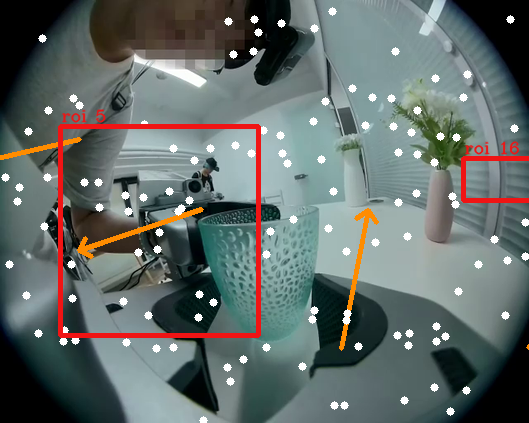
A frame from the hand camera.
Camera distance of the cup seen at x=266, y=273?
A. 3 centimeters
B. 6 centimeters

B

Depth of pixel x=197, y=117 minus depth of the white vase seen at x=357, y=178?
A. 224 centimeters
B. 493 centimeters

A

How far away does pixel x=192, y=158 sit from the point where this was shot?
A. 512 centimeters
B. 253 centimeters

B

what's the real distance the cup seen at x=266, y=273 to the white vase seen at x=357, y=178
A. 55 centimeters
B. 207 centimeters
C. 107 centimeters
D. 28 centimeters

A

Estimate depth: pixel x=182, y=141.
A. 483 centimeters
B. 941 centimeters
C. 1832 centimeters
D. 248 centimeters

D

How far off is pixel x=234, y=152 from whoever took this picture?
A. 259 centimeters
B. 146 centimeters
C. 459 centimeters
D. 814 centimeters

A

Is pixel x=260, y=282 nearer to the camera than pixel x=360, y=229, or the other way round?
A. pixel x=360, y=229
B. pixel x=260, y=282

B

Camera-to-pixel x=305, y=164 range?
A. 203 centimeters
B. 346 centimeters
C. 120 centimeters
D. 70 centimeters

A

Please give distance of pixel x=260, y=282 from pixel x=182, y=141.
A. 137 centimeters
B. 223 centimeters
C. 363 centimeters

C

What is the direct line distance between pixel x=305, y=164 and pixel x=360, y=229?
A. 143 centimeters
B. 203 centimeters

B

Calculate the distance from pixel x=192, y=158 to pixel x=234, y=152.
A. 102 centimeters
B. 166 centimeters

A

